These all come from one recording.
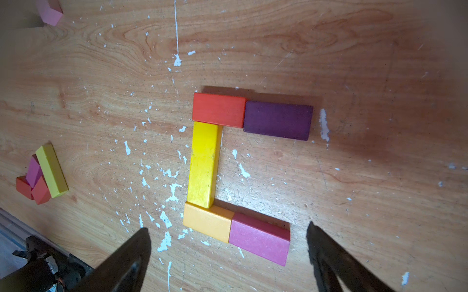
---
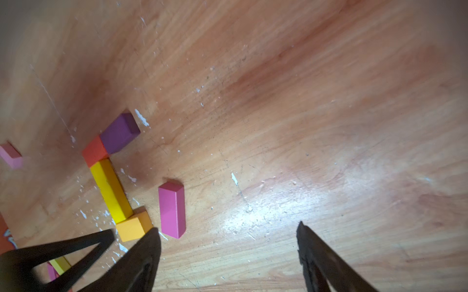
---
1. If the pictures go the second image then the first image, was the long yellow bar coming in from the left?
yes
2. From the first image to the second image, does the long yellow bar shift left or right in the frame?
left
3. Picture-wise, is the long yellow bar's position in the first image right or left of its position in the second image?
right
